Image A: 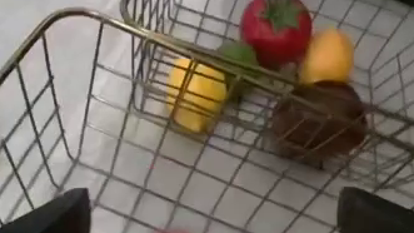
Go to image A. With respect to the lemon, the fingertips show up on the left side of the frame.
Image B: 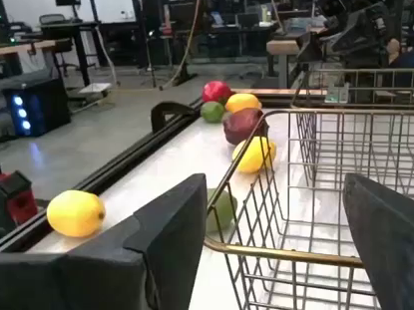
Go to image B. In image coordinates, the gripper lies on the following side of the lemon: right.
